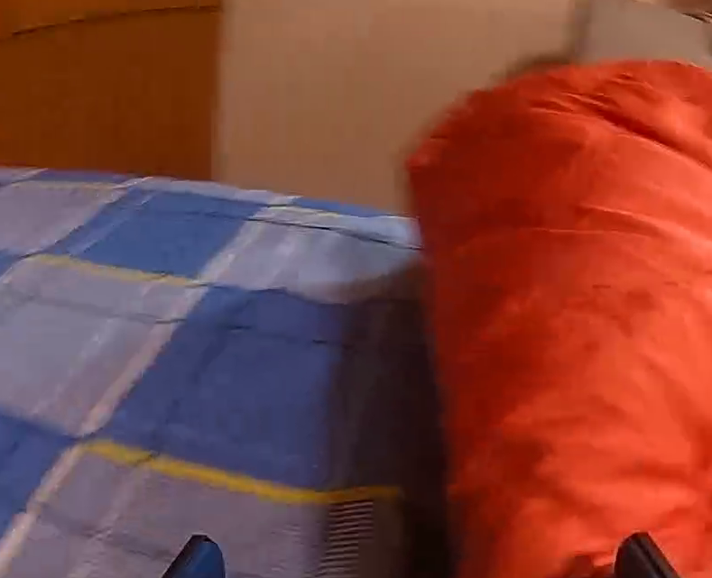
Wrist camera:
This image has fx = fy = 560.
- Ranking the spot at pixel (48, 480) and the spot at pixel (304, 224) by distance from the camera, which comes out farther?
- the spot at pixel (304, 224)
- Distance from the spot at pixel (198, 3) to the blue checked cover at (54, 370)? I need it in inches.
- approximately 51.9 inches
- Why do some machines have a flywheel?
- A flywheel stores rotational energy and helps keep the machine's speed steady.
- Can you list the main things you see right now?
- Checked fabric, a puffy bundle, a wooden panel, a pale wall
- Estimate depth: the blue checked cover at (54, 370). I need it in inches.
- approximately 12.0 inches
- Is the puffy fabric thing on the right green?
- No, it's red-orange.
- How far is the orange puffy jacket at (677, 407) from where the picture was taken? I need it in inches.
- approximately 5.3 inches
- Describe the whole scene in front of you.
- A blue and grey checked cloth with yellow and pale stripes is spread over a flat surface, and a bulky, shiny red-orange fabric item stands out on the right. Behind them are a brown wooden panel and a plain beige surface. The tips of my gripper show at the bottom edge, and the picture is a little blurry.
